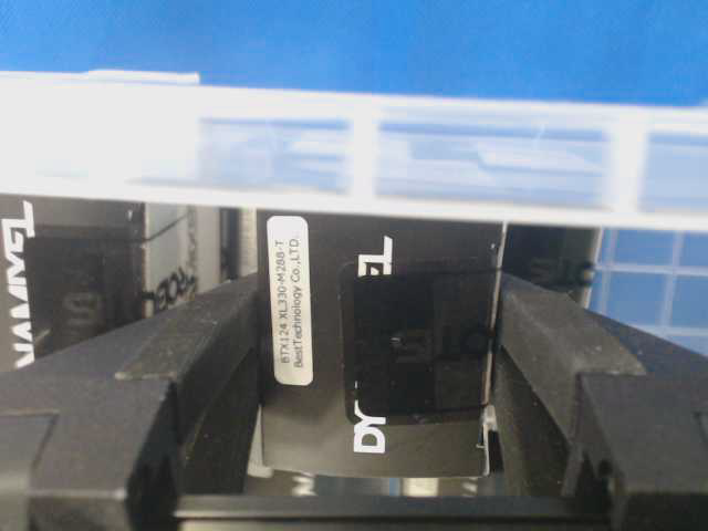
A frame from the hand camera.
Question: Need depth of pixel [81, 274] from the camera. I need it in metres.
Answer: 0.151 m.

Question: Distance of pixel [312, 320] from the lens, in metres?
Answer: 0.142 m.

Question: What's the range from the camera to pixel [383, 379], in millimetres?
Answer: 144 mm.

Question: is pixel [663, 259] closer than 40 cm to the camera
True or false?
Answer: True.

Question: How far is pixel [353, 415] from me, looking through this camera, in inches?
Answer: 5.8 in.

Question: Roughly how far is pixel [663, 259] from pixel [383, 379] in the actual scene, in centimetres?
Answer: 15.6 cm.

